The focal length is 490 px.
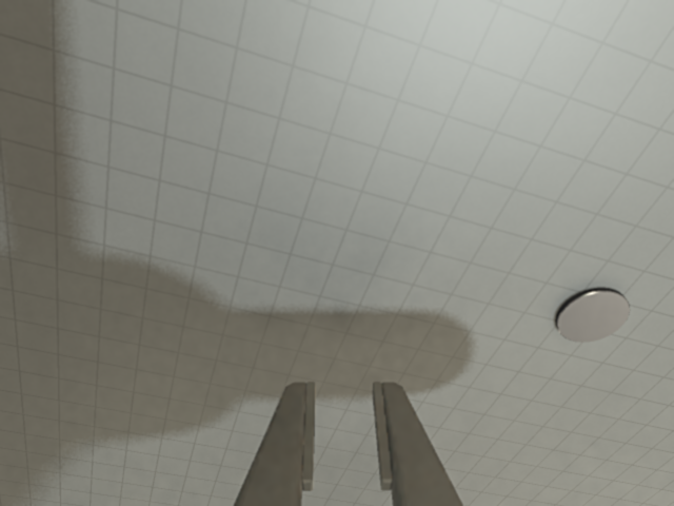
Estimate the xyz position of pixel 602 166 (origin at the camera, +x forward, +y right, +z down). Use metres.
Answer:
(0.112, 0.061, -0.020)

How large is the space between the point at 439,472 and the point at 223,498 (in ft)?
0.40

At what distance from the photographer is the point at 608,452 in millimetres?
180

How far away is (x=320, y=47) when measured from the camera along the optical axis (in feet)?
0.32

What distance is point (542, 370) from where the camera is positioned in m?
0.15

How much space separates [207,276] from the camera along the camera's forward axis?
130 mm

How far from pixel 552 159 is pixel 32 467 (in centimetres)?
20.3

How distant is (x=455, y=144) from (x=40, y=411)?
6.12 inches

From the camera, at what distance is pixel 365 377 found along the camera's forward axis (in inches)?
6.08

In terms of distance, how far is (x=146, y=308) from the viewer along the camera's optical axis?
13.6 cm

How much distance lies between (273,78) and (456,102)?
0.126ft

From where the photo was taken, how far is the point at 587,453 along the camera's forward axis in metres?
0.18

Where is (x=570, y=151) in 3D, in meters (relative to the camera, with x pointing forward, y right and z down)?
(0.110, 0.052, -0.023)

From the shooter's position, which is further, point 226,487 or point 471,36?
point 226,487

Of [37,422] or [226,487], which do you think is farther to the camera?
[226,487]

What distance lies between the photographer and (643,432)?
6.81 inches
